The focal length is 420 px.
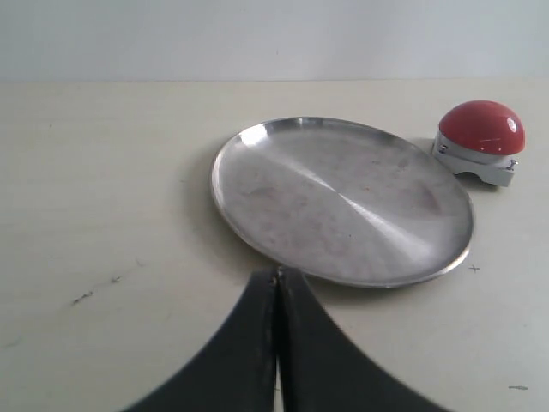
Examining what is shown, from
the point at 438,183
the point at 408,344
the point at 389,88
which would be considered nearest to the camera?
the point at 408,344

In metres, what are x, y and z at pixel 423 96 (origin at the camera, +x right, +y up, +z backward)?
(0.229, 0.138, -0.647)

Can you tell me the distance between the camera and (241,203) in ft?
1.31

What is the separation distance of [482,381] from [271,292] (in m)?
0.26

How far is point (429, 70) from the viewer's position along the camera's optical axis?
27.36 inches

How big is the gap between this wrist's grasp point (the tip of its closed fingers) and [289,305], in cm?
2.7

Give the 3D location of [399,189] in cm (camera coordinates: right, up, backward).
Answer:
(13.3, -0.2, -44.5)

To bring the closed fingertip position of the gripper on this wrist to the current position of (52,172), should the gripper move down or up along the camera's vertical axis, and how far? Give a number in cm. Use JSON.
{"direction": "up", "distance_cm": 4.6}

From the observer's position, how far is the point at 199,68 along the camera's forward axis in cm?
59.3

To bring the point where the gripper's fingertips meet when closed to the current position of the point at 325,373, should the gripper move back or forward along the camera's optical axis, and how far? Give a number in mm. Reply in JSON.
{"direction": "back", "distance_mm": 51}

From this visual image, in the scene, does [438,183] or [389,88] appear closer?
[438,183]

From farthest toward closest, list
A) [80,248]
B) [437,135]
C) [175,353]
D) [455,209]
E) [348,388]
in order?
1. [437,135]
2. [455,209]
3. [80,248]
4. [175,353]
5. [348,388]

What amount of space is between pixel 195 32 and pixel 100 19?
0.376 ft

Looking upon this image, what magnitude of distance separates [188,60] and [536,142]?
48.2cm

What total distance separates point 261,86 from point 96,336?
16.77 inches

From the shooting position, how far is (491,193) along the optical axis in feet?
1.52

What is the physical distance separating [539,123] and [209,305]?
1.834 feet

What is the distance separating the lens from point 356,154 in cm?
48.9

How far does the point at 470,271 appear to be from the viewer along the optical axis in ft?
1.20

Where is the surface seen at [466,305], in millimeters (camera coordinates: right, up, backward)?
(152, -94, -336)

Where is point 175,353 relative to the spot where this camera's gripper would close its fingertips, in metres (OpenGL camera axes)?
(-0.065, -0.076, -0.157)

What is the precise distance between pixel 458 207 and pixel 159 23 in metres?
0.42

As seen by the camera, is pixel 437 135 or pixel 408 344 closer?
pixel 408 344

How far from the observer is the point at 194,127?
1.655 feet

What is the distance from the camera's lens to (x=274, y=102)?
1.895ft

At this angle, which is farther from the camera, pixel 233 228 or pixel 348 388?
pixel 233 228

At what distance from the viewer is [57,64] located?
54.3cm
